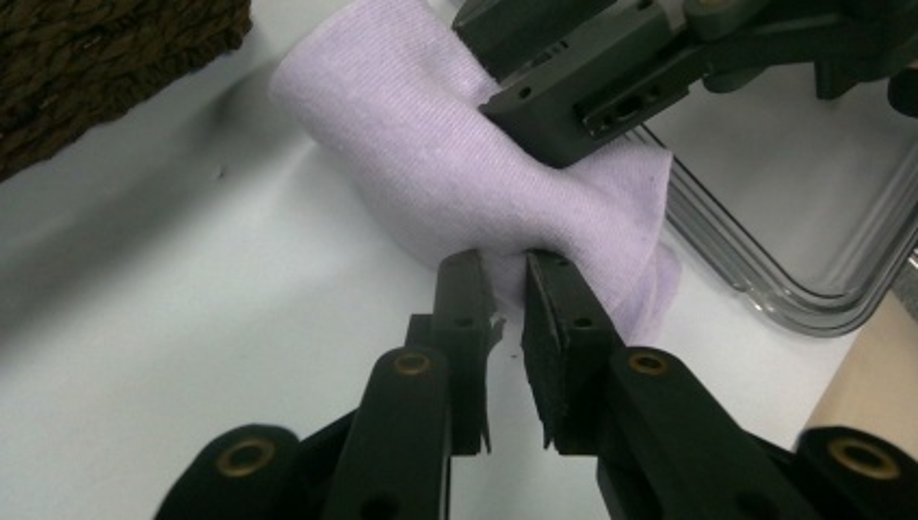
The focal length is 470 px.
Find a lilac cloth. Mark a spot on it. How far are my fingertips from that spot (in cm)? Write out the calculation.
Where the fingertips would meet: at (500, 291), depth ≈ 11.4 cm
Lilac cloth: at (477, 163), depth ≈ 9.1 cm
Forward = object depth - fingertip depth = 9.1 - 11.4 = -2.3 cm
Right of the fingertips ≈ -0.6 cm
Down from the fingertips ≈ -2.6 cm
Straight-line distance = √(forward² + right² + down²) = √((-2.3)² + (-0.6)² + (-2.6)²) = 3.5 cm
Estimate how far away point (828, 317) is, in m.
0.14
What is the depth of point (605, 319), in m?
0.07
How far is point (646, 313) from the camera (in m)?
0.10
